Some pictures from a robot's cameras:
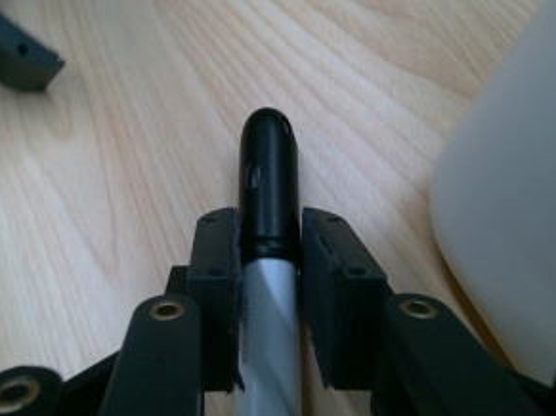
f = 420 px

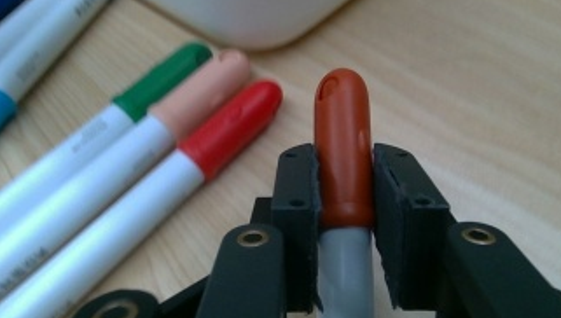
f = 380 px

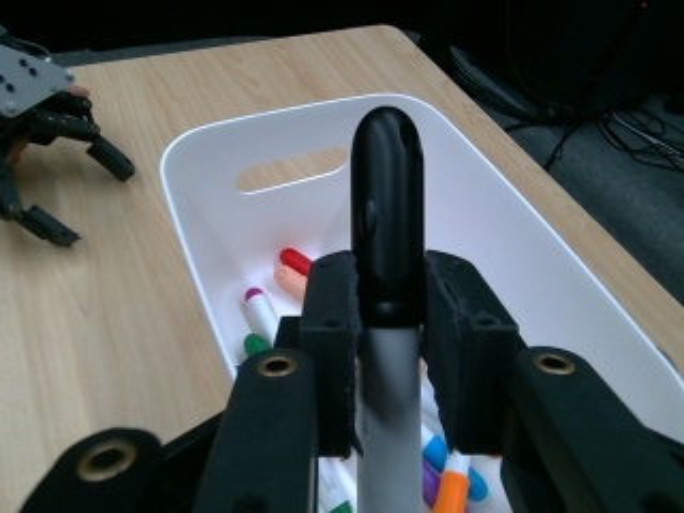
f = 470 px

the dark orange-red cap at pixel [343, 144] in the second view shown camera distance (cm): 9.6
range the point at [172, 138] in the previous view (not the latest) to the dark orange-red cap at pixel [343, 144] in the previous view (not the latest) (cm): 7.7
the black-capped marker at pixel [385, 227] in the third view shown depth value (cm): 9.7
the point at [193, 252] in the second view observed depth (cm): 13.3
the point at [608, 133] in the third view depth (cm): 171.7
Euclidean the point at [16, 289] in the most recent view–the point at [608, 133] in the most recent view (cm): 191.0
